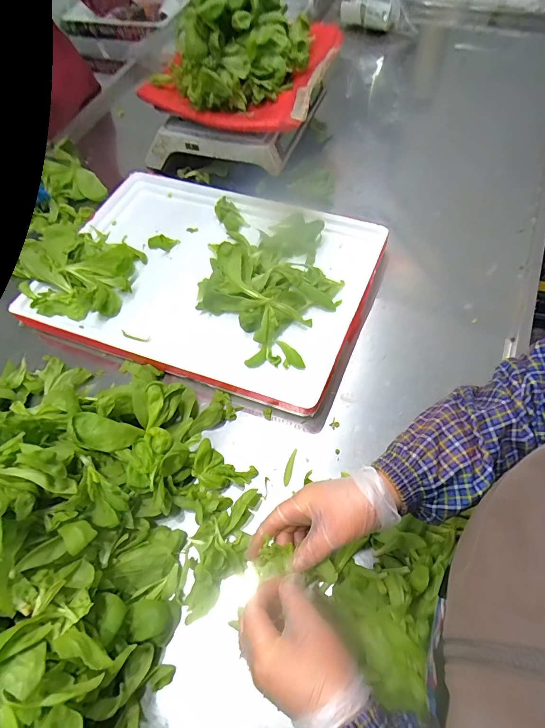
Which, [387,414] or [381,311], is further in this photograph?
[381,311]

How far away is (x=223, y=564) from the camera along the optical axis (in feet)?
1.350

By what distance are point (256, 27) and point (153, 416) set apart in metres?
0.733

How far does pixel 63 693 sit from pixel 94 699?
0.245 ft

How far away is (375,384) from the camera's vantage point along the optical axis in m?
0.547

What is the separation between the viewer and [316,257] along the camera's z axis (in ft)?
2.241

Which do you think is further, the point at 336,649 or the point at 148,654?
the point at 148,654

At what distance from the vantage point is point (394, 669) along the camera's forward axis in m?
0.301

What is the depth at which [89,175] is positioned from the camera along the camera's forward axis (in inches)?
35.77

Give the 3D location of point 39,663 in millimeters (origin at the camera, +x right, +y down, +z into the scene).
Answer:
(-196, 255, 292)

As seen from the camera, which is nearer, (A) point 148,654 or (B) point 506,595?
(B) point 506,595

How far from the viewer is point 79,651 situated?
30.4cm

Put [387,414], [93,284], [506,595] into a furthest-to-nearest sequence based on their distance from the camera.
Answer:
[93,284]
[387,414]
[506,595]

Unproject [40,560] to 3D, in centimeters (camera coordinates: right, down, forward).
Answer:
(-22.7, 19.7, 35.8)

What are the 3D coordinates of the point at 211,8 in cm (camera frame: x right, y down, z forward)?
(-8.9, -56.8, 73.7)

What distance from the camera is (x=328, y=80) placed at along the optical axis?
1.378 metres

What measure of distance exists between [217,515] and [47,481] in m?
0.188

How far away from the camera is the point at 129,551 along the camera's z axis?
42.5 centimetres

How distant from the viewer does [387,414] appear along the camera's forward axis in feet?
1.706

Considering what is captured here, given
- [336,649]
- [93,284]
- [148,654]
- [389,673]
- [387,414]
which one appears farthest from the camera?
[93,284]

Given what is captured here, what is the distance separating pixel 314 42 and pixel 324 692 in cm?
113.1

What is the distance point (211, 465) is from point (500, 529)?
0.373 meters
